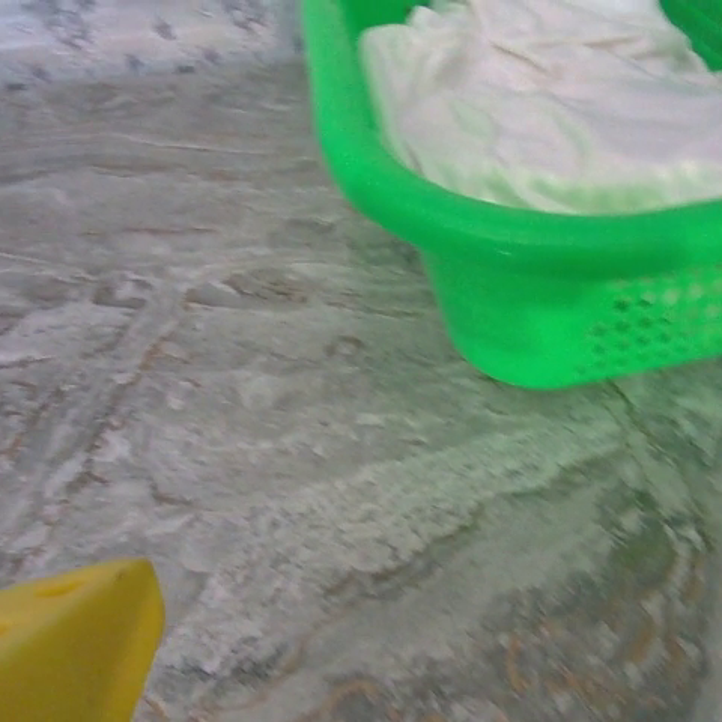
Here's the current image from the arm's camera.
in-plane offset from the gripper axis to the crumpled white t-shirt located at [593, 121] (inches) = right: 2.3 and up: 2.3
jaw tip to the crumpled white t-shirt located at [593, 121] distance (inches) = 7.9
